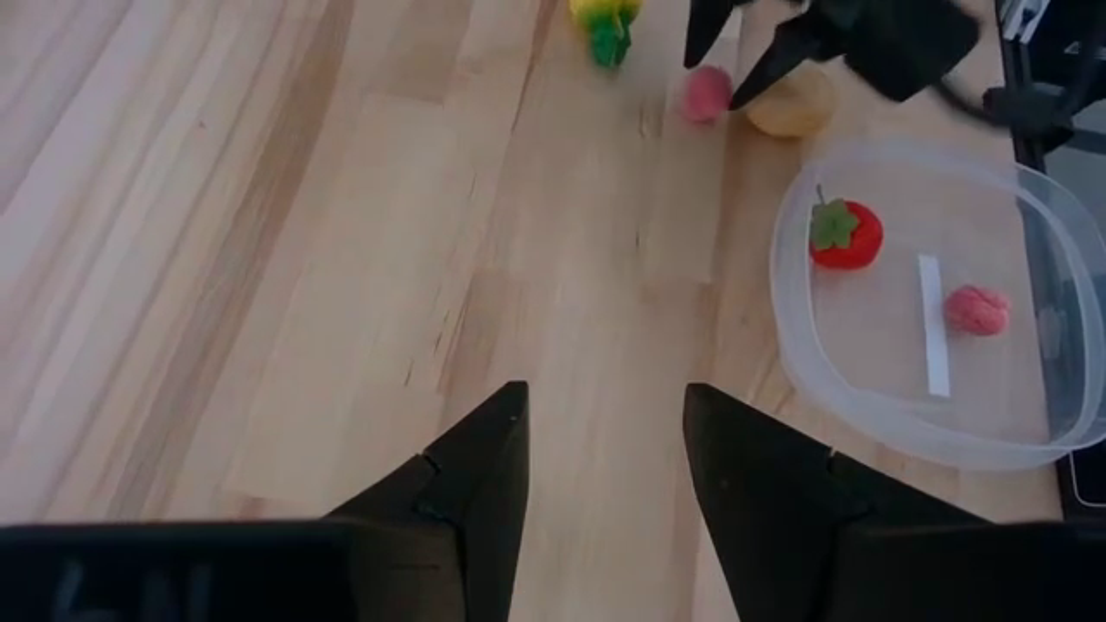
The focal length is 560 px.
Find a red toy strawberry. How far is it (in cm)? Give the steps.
Position in the image: (847, 227)
Edge pixels: (811, 225), (880, 243)
Span in pixels = √((880 - 811)² + (243 - 225)²) = 71 px
Real span ≈ 3.8 cm
Distance from the camera = focal length · real span / span in pixels = 560 · 3.8 / 71 = 30.0 cm
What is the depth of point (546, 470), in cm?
28.3
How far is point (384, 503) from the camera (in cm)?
6.1
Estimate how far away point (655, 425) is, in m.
0.296
